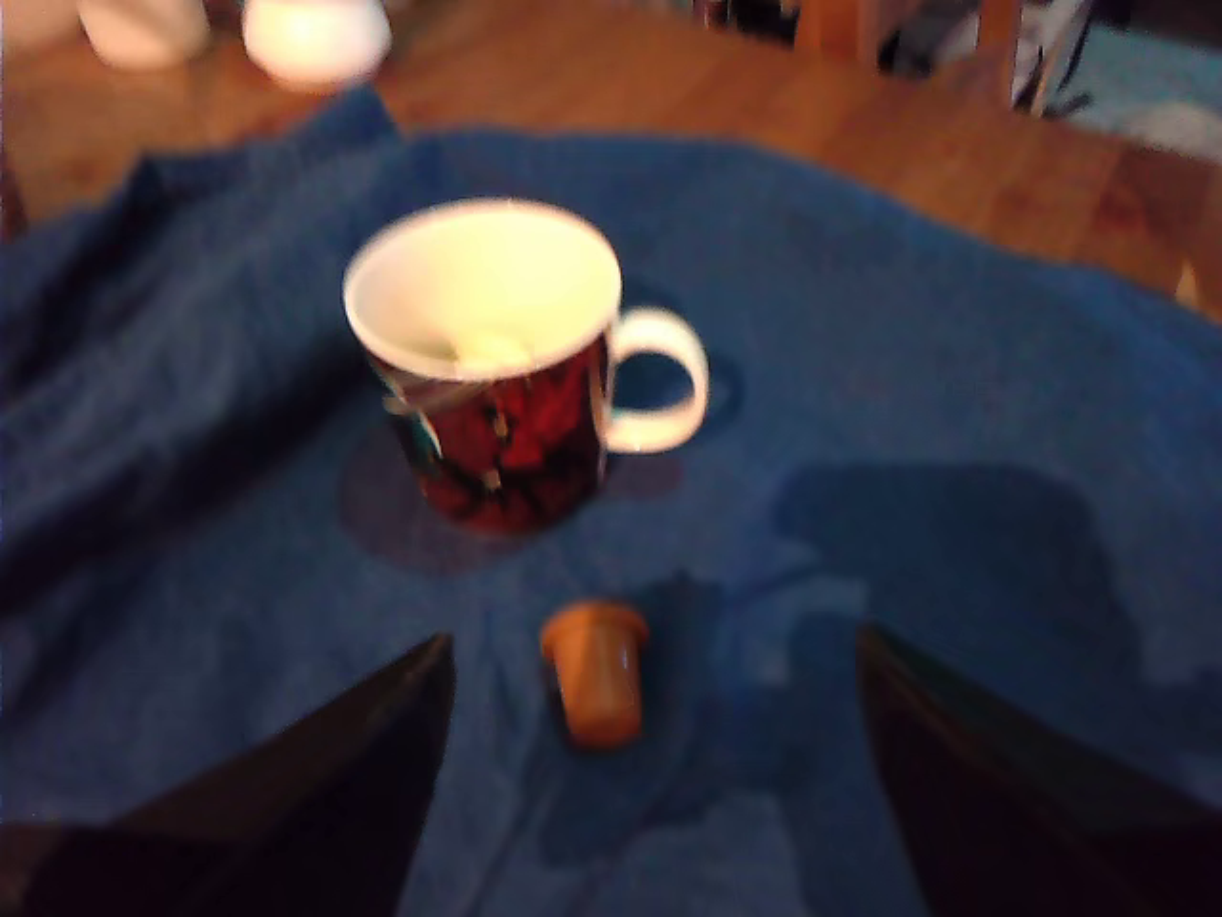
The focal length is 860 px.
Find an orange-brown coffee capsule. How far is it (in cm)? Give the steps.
Position in the image: (598, 671)
Opposite edges: (593, 600), (593, 747)
Size in pixels = 747 − 600 = 147 px
Real size ≈ 3.9 cm
Depth = focal length × real size / size in pixels = 860 × 3.9 / 147 = 22.8 cm
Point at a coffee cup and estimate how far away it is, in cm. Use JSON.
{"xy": [499, 365], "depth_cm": 23.0}
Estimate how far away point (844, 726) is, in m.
0.240
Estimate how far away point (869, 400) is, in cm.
31.8
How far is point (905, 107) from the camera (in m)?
0.497
